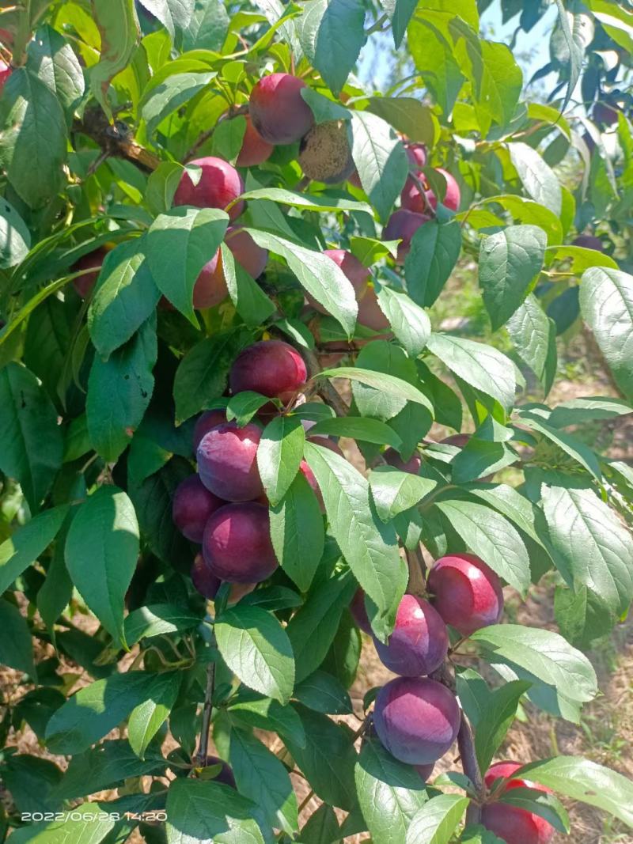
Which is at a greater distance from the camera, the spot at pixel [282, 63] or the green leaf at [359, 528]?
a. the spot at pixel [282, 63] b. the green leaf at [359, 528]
a
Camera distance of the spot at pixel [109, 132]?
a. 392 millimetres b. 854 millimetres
b
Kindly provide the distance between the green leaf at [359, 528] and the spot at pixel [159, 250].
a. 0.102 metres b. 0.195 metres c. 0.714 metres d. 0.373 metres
b
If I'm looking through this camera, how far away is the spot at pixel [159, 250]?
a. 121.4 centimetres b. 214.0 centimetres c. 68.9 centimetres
c
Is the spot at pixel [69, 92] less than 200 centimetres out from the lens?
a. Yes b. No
a
